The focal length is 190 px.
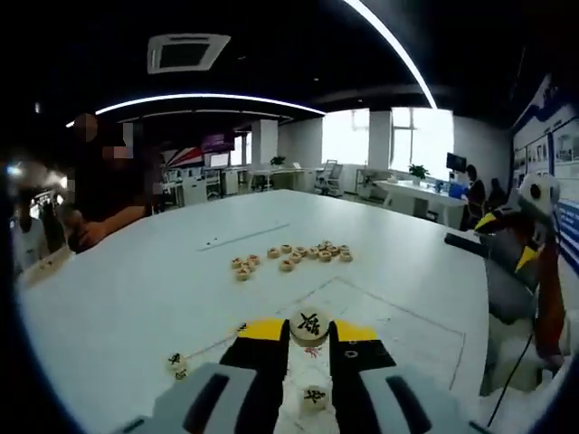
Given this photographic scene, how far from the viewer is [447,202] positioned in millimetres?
1511

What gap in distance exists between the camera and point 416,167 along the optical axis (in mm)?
2505

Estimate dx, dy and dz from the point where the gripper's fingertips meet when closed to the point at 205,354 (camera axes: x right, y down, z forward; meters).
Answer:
(-0.110, 0.092, 0.044)

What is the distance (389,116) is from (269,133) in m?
3.916

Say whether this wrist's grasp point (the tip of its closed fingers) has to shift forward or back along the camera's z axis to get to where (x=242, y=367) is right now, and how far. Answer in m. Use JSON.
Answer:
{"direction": "back", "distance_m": 0.066}

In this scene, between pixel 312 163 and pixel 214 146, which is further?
pixel 312 163

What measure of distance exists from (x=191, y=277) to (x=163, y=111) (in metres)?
5.462

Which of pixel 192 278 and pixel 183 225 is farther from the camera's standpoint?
pixel 183 225

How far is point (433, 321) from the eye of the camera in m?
0.209

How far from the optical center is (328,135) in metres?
5.160

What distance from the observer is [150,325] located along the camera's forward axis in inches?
7.37

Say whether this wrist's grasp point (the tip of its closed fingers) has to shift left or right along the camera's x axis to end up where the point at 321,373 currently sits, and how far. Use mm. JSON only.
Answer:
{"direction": "right", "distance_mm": 23}

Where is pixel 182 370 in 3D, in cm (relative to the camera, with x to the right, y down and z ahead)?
(-12.6, 14.4, 13.1)

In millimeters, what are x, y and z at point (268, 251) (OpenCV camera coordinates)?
(-72, 40, 398)

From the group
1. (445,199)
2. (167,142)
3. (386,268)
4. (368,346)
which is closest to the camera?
(368,346)

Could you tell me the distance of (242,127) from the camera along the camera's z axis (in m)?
5.744

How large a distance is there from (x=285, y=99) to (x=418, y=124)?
130.52 inches

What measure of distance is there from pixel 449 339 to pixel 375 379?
230 millimetres

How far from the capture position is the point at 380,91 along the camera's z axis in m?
2.960

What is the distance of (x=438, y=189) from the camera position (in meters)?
1.733

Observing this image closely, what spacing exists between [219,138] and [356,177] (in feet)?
11.268

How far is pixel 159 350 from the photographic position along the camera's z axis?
15.4cm

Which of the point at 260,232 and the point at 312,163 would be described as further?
the point at 312,163

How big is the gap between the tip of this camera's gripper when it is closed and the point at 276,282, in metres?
0.201

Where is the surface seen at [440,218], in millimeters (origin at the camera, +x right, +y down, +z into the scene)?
(2549, -269, 2866)

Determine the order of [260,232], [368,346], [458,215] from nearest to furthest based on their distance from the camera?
[368,346]
[260,232]
[458,215]

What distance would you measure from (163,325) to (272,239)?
342 millimetres
